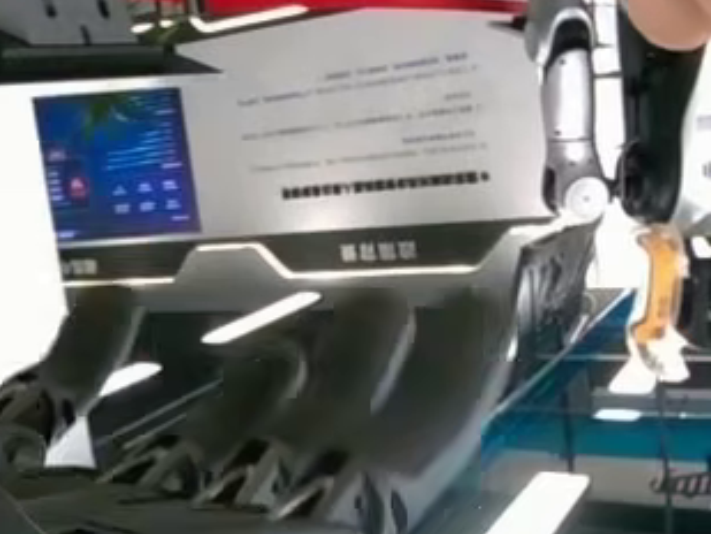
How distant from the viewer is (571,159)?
5.894 ft

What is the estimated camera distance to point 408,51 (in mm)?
6976

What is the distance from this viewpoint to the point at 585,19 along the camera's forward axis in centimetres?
177.1

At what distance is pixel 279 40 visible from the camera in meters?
7.41

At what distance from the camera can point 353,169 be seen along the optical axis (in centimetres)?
726.7

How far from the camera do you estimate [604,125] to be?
6.113 ft

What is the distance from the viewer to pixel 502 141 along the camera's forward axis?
6742 mm
